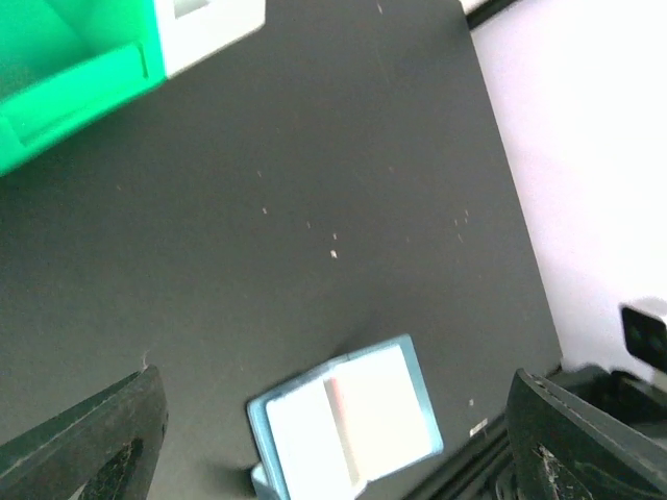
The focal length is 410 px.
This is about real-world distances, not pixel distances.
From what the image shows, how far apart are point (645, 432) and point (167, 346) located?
29.5 centimetres

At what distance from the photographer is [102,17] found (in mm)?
246

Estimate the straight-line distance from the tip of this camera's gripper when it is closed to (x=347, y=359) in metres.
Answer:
0.254

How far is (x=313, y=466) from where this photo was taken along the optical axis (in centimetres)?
29.1

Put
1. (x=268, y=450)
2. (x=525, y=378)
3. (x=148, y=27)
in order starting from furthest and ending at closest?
(x=268, y=450) → (x=148, y=27) → (x=525, y=378)

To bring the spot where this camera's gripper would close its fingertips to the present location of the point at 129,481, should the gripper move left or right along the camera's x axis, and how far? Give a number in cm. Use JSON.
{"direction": "left", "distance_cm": 4.2}

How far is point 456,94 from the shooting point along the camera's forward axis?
2.190 feet

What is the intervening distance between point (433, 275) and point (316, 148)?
20.5 cm

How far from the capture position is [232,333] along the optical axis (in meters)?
0.290

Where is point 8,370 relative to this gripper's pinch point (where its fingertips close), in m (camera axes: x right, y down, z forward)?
(-0.163, 0.025, 0.106)

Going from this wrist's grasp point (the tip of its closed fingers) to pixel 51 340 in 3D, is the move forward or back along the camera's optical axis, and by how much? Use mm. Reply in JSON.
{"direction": "forward", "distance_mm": 121}

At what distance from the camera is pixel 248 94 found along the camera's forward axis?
0.356 metres

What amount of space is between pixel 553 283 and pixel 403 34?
524 mm

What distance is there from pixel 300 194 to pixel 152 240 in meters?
0.142

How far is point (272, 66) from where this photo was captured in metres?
0.385

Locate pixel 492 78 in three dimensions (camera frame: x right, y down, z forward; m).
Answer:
(0.324, -0.359, 0.834)

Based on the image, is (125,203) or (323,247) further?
(323,247)

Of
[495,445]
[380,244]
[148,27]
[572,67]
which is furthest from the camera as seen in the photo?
[572,67]

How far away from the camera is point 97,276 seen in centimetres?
23.9

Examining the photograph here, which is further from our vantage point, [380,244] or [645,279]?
[645,279]

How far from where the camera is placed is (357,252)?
40.3 cm

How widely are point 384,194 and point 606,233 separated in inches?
19.31

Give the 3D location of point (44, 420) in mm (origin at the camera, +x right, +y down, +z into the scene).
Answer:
(-148, 85, 206)

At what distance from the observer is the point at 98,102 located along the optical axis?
0.230 m

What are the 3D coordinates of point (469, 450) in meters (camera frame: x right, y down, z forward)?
(0.151, 0.221, 0.455)

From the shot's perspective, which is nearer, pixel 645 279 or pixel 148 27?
pixel 148 27

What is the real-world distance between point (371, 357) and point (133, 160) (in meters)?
0.234
